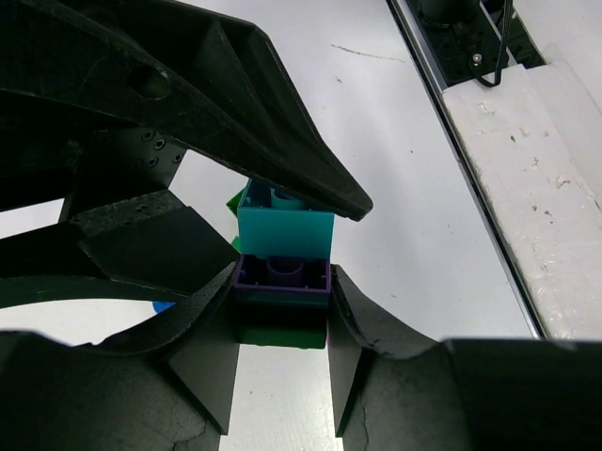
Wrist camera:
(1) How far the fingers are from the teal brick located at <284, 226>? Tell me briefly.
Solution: I'd put it at 33 millimeters.
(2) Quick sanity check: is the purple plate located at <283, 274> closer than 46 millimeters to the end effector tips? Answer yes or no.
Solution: yes
